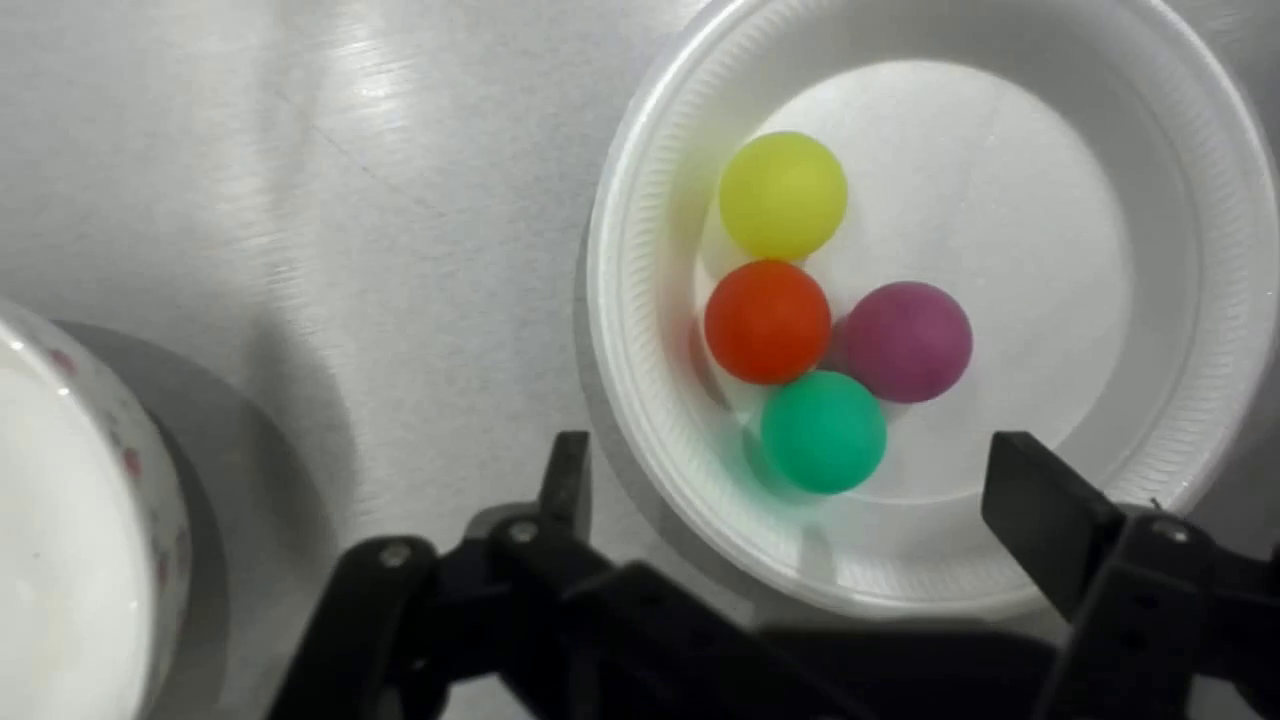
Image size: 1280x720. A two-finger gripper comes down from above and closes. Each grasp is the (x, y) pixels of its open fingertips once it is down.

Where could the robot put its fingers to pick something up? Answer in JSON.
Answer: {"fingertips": [[739, 458], [924, 269]]}

